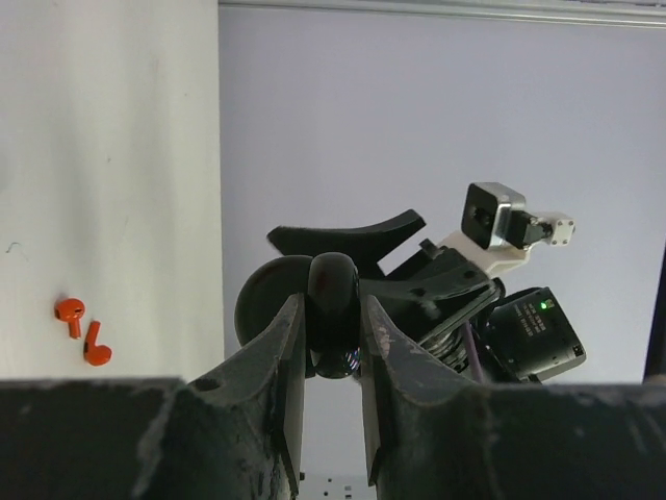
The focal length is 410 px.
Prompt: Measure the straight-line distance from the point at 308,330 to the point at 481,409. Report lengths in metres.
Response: 0.103m.

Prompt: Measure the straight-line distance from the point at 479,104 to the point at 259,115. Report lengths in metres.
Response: 0.423m.

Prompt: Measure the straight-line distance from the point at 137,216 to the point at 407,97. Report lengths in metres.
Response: 0.569m.

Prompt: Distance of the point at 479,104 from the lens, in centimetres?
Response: 78.5cm.

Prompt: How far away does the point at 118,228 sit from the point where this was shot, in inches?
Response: 13.4in.

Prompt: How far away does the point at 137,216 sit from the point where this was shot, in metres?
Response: 0.380m.

